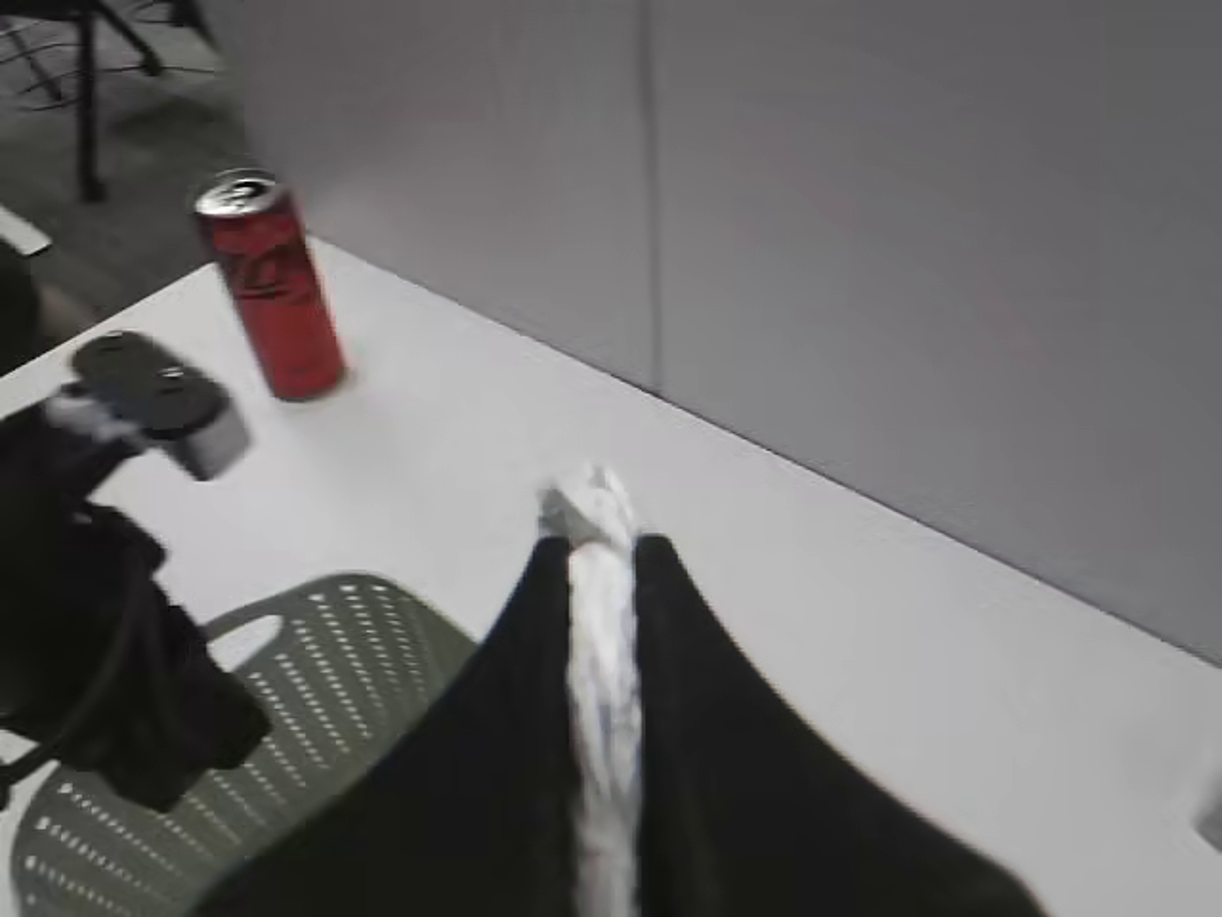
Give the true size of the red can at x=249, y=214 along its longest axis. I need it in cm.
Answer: Approx. 14.8 cm
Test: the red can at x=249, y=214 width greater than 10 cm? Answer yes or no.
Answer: No
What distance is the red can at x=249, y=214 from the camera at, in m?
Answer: Approx. 0.528 m
